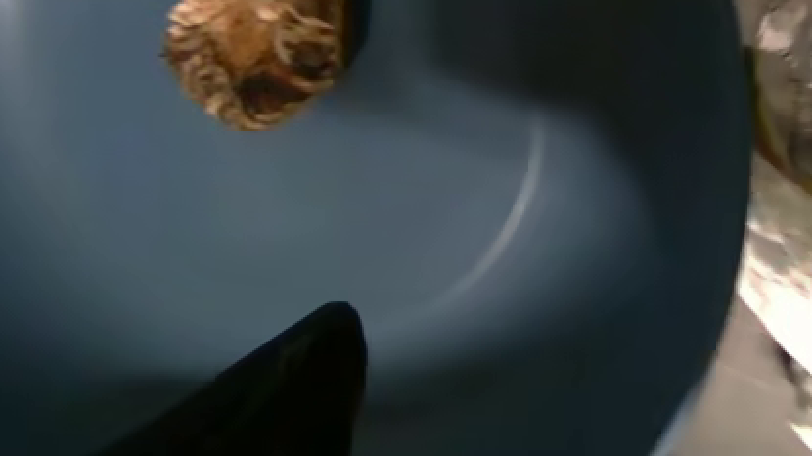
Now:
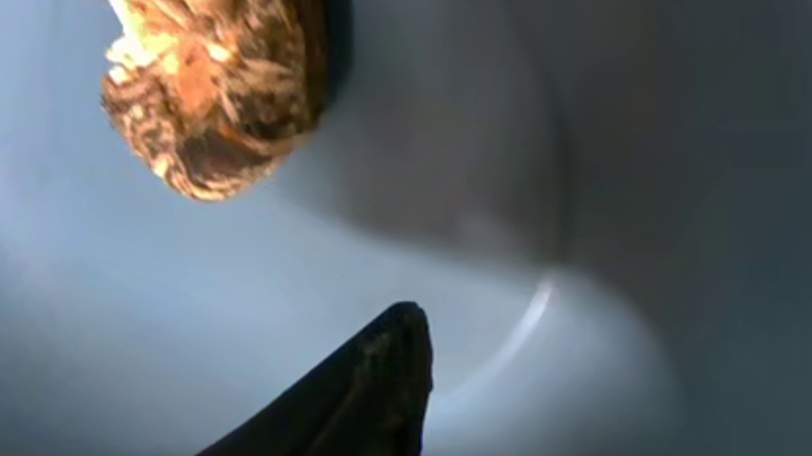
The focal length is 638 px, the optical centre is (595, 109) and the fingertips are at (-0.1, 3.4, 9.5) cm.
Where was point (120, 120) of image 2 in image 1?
[179, 67]
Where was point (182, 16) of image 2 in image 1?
out of view
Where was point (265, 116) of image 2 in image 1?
[311, 61]
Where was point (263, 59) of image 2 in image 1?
[312, 16]
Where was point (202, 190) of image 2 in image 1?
[252, 122]
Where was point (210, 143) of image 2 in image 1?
[264, 82]
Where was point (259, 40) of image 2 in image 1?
[310, 1]
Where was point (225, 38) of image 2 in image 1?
out of view
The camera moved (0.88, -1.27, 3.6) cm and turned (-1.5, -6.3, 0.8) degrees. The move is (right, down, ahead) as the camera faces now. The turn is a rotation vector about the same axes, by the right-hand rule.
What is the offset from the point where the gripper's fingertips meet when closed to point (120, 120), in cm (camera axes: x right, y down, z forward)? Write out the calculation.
Same point in image 1: (179, 67)
Lens distortion: small
Corrected for the turn = (179, 67) rotated by (1.5, 6.3, -0.8) degrees = (271, 58)
Parallax in x = 271 - 120 = 151 px
Pixels from centre = 271 - 595 = -324 px
Depth = (focal length * move right - pixels from centre * move ahead) / parallax = (638 * 0.88 - (-324) * 3.6) / 151 = (561.44 - (-1166.4)) / 151 = 1727.84 / 151 = 11.4 cm
Right of the camera = (x - centre x) * depth / focal length = (120 - 595) * 11.4 / 638 = -8.5 cm
Down from the camera = (y - centre y) * depth / focal length = (120 - 109) * 11.4 / 638 = 0.2 cm
From the fingertips = (right, down, depth) - fingertips = (-8.5, 0.2, 11.4) - (-0.1, 3.4, 9.5) = (-8.4, -3.2, 1.9) cm
Between the fingers? no
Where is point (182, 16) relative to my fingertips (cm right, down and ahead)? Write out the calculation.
Same point in image 1: out of view, so can't triangulate
Depth by eye: about 9.6 cm
Right of the camera = (x - centre x) * depth / focal length = (182 - 595) * 9.6 / 638 = -6.2 cm
Down from the camera = (y - centre y) * depth / focal length = (16 - 109) * 9.6 / 638 = -1.4 cm
From the fingertips = (right, down, depth) - fingertips = (-6.2, -1.4, 9.6) - (-0.1, 3.4, 9.5) = (-6.1, -4.8, 0.1) cm
Between the fingers? no
